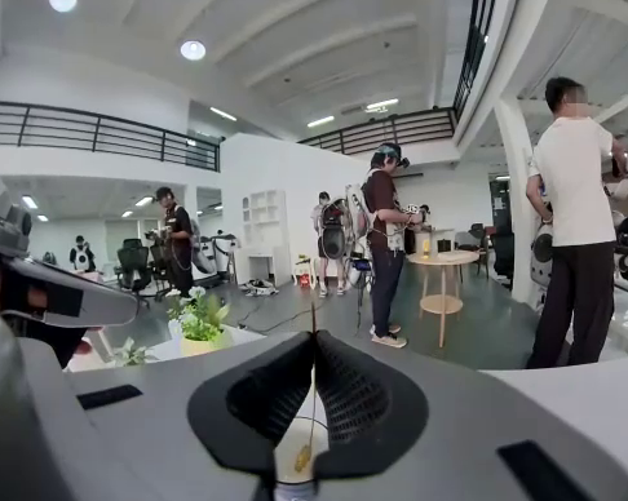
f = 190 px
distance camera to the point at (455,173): 5.02 m
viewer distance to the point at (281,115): 7.74 m
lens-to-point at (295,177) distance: 4.23 m
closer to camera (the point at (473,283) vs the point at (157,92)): the point at (473,283)
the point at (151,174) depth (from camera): 3.62 m
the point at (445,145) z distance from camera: 4.19 m
